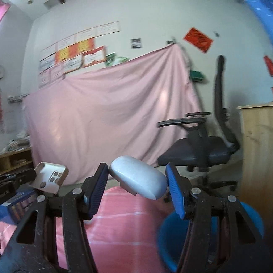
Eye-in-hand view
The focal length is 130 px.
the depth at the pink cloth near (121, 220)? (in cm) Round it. 26 centimetres
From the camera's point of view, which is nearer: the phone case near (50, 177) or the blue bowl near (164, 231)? The phone case
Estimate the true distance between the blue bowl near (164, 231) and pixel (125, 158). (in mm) 252 millimetres
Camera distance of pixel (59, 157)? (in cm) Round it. 118 centimetres
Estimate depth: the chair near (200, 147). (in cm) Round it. 52 centimetres
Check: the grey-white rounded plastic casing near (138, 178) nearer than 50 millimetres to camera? No
